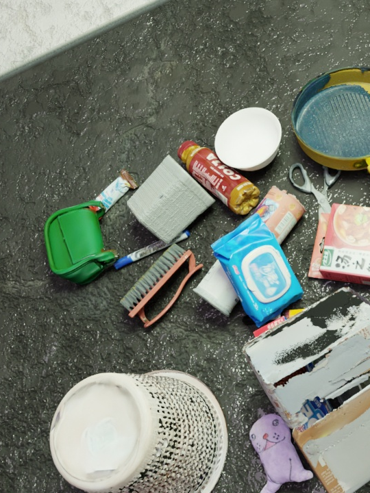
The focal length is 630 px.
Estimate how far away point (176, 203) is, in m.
1.032
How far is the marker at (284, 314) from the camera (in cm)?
98.5
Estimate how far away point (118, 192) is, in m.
1.157
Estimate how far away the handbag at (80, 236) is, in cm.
111.8
